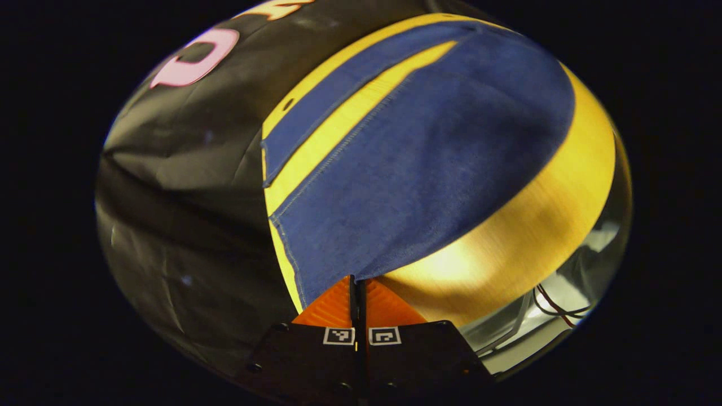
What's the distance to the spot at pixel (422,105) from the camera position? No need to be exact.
Approx. 15 centimetres
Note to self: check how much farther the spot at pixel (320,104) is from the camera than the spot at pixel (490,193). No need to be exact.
Approx. 19 centimetres
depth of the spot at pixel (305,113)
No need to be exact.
Approx. 31 centimetres
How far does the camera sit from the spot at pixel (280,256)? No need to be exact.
Approx. 24 centimetres
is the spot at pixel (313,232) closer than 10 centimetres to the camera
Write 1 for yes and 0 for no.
0
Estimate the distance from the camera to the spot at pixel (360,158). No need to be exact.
Approx. 19 centimetres
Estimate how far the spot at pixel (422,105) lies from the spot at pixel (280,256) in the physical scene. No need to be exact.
Approx. 29 centimetres
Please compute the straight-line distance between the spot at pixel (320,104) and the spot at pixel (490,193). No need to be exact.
Approx. 33 centimetres
